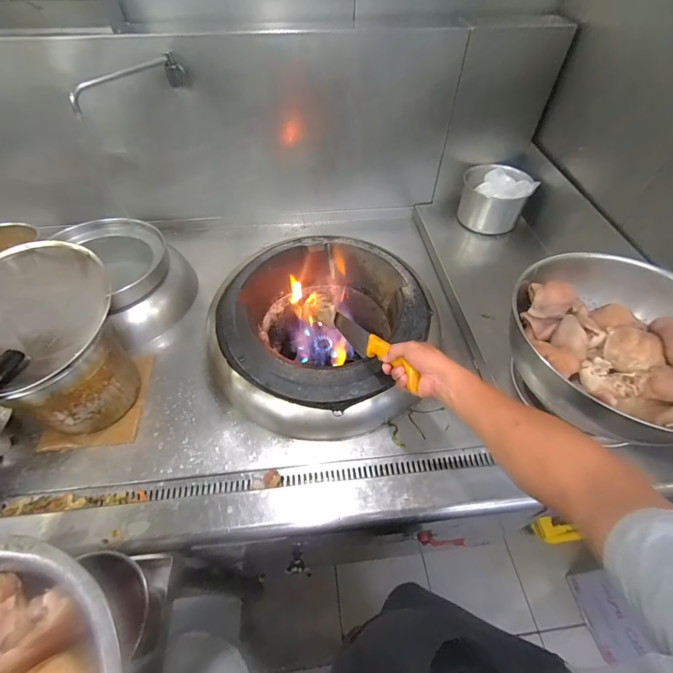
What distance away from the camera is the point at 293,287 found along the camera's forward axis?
2.775 ft

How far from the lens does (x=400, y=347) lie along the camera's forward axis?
58.2cm

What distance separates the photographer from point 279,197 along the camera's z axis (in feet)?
3.84

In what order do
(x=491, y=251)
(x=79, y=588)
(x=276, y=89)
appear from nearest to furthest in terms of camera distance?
(x=79, y=588) < (x=276, y=89) < (x=491, y=251)

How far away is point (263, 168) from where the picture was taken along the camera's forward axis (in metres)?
1.10

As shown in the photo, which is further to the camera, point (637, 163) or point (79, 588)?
point (637, 163)

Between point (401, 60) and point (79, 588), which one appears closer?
point (79, 588)

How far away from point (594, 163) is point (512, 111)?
29.5 cm

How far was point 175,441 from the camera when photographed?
752 millimetres

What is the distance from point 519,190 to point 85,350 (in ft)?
3.75

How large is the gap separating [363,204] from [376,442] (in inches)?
31.09

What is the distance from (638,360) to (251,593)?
3.943 ft

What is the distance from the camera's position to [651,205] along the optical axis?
0.74 m

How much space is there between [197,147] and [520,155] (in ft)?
3.10

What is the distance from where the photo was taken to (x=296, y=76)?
0.95 metres

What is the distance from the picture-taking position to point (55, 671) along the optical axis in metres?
0.33

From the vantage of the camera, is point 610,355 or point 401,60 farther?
point 401,60

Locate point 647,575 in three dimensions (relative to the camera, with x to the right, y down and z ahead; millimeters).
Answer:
(219, 168, 255)

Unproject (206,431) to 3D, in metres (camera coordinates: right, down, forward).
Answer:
(-0.276, 0.201, 0.767)

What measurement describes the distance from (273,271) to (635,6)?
941mm

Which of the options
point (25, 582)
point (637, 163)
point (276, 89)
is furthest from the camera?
point (276, 89)

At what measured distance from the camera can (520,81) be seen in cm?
97.5

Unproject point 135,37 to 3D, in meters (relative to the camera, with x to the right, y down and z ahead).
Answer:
(-0.437, -0.650, 0.787)
